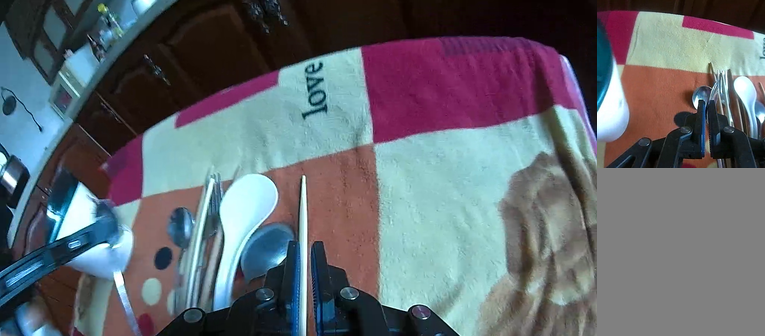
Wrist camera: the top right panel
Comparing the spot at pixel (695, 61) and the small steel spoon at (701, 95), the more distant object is the spot at pixel (695, 61).
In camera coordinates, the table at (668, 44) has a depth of 24 centimetres.
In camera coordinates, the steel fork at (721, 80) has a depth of 23 centimetres.
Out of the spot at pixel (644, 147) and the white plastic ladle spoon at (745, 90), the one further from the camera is the white plastic ladle spoon at (745, 90).
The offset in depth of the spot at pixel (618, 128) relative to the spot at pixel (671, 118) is -5 centimetres.
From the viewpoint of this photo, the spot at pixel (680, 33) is 24 centimetres away.
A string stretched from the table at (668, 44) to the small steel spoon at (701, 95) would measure 11 centimetres.
